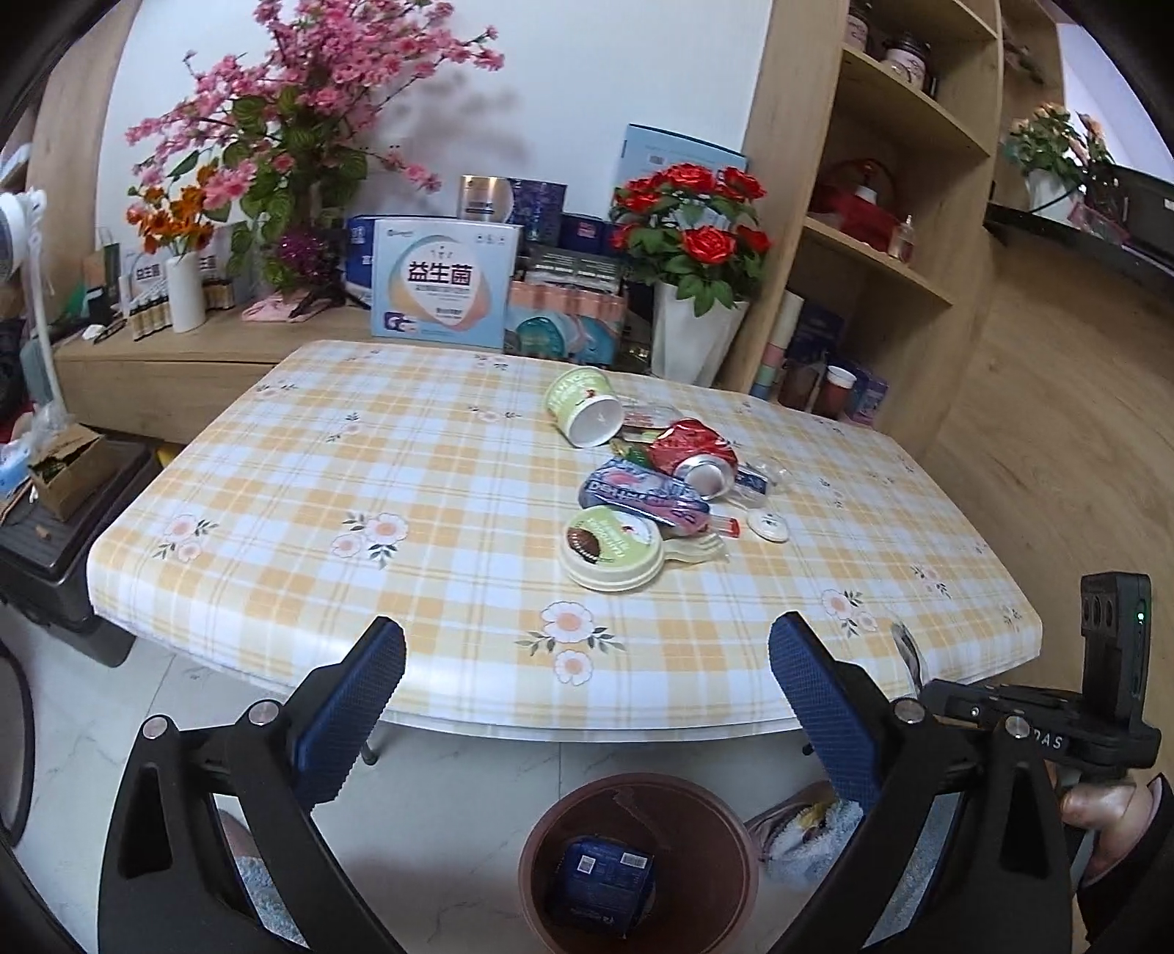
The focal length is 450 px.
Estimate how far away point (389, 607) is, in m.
0.30
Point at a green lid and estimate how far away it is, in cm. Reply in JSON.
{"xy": [610, 547], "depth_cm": 36.0}
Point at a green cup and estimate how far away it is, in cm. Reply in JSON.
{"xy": [584, 404], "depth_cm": 47.9}
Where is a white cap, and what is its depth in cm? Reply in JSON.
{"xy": [767, 525], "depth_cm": 44.8}
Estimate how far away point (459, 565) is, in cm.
34.9
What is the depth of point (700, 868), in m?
0.43
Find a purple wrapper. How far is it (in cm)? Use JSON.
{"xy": [643, 496], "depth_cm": 42.2}
